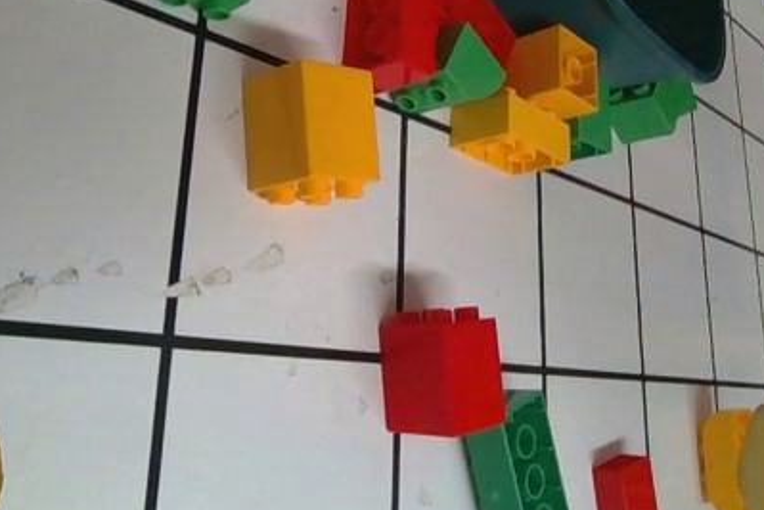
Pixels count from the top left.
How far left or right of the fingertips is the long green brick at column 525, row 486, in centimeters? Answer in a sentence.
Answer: The off-center distance of the long green brick at column 525, row 486 from the gripper centerline is 6.3 centimeters right.
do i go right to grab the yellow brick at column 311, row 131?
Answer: no
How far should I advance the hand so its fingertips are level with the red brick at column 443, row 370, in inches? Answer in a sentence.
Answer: The remaining forward travel before the fingers are even with the red brick at column 443, row 370 is 5.3 inches.
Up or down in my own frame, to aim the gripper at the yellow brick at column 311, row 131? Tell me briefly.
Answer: Move down.
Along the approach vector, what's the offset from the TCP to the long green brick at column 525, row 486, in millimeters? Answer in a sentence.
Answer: Depth-wise, along the approach, the long green brick at column 525, row 486 lies in front of the fingers by 139 millimeters.
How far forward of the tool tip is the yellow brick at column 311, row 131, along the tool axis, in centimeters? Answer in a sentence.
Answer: In the gripper's forward direction, the gap from the tips to the yellow brick at column 311, row 131 measures 14.7 centimeters.
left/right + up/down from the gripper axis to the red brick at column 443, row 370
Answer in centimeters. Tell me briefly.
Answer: Move 2.7 centimeters right and 10.8 centimeters down.
